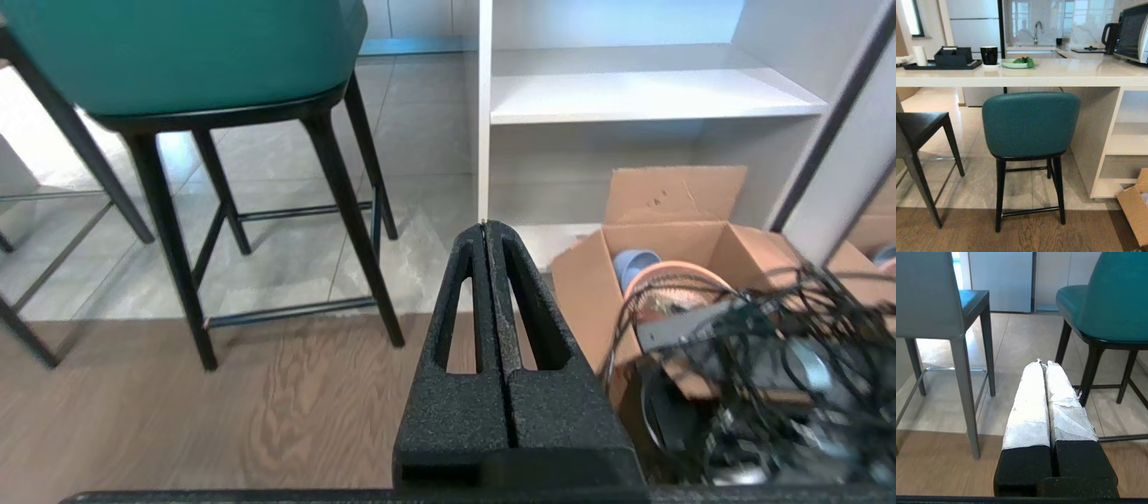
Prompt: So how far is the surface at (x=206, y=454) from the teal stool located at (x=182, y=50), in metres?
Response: 0.681 m.

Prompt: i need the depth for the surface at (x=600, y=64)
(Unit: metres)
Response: 0.897 m.

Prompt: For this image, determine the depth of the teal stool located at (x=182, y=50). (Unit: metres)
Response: 0.519 m.

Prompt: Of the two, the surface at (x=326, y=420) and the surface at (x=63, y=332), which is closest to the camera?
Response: The surface at (x=326, y=420).

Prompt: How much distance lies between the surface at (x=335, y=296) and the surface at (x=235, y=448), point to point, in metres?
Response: 0.389 m.

